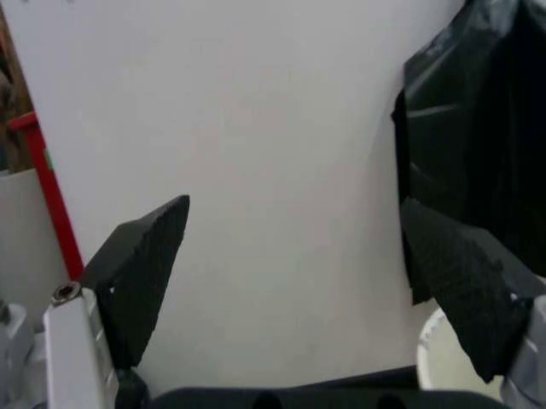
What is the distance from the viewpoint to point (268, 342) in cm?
58.3

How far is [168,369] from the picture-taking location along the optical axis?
0.60m

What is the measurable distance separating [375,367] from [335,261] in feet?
0.69

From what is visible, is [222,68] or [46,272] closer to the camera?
[222,68]

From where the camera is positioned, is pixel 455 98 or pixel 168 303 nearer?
pixel 455 98

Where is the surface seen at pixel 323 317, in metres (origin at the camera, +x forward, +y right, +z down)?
(0.566, 0.107, 0.171)

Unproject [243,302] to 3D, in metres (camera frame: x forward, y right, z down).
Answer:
(0.564, -0.058, 0.148)

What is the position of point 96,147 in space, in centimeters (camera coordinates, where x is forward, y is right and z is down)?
(50.4, -32.2, -8.1)

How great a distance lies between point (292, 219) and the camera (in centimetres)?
52.3

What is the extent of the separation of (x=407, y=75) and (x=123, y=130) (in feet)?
1.61

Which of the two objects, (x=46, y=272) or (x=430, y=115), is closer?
(x=430, y=115)

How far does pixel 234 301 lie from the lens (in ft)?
1.85

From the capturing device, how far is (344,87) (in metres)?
0.47

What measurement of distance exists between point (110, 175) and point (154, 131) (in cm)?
11.1

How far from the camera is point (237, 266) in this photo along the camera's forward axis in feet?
1.79

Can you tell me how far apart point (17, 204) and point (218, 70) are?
2.200ft

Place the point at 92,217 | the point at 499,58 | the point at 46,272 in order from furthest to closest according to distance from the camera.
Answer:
1. the point at 46,272
2. the point at 92,217
3. the point at 499,58

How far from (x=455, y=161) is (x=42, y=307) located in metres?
1.06

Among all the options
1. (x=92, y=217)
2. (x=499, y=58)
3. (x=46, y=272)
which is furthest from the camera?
(x=46, y=272)

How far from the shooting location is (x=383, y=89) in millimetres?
469

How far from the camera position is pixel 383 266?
0.54 m

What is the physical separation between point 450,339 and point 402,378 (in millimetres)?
266

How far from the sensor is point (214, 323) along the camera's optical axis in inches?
22.69
